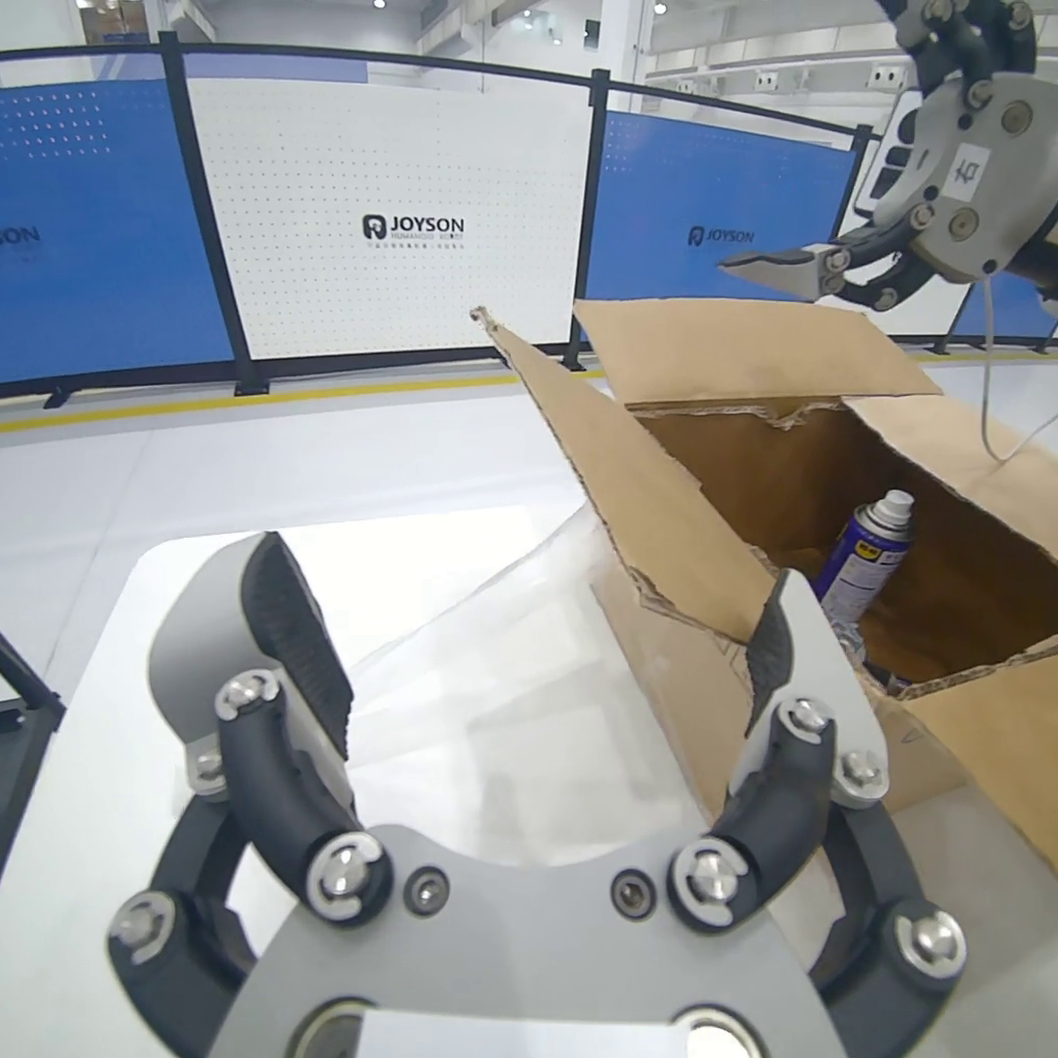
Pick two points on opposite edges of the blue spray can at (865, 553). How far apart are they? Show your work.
Real span ≈ 4.3 cm
Opposite edges: (840, 535), (891, 572)
Apparent span = √((891 - 840)² + (572 - 535)²) = 63 px
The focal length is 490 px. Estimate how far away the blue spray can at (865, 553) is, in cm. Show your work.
Depth = focal length × real span / apparent span = 490 × 4.3 / 63 = 33.4 cm
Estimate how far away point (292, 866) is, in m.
0.062
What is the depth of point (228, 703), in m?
0.076
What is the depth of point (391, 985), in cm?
5.3
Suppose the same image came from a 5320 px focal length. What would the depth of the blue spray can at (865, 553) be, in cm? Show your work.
Depth = focal length × real span / apparent span = 5320 × 4.3 / 63 = 363.1 cm
